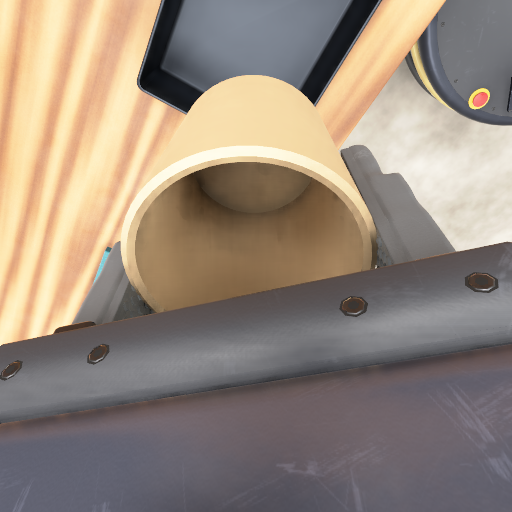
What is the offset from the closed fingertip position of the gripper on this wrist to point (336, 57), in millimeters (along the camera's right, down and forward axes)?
(72, -149, 159)

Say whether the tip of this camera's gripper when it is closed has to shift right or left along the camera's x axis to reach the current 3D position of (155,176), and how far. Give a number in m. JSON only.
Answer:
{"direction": "left", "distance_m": 0.025}

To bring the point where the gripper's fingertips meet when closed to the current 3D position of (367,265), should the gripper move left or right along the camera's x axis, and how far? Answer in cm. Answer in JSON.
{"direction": "right", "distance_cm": 3.3}

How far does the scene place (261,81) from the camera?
5.56 inches

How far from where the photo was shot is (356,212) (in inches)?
3.67

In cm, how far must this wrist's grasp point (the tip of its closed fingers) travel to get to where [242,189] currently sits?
3.2

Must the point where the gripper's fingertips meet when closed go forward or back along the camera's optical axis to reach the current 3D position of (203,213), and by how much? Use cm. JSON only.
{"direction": "forward", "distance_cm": 1.8}

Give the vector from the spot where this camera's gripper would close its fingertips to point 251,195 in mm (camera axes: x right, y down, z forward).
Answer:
(-2, -5, 32)

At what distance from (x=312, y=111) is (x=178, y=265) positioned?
0.259 ft

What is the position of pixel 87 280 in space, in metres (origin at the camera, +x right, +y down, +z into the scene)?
(-0.270, 0.039, 0.565)

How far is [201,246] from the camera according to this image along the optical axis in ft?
0.510

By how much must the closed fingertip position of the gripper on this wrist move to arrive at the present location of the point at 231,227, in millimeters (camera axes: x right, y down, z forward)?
(-12, 13, 25)

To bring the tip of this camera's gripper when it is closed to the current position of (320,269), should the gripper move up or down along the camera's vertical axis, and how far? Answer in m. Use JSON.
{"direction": "down", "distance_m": 0.032}

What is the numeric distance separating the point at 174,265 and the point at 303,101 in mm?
82

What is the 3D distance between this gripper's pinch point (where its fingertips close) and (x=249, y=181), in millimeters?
29

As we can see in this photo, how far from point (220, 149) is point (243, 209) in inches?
4.24

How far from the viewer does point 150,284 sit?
11.5 centimetres

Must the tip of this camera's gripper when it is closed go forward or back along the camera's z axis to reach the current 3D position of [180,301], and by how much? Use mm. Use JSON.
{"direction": "back", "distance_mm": 27}

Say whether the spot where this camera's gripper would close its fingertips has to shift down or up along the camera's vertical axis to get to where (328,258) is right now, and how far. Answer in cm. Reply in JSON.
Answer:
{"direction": "down", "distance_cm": 2.8}

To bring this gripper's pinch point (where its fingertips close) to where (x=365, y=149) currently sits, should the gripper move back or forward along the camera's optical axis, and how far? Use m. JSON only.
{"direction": "back", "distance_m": 0.020}
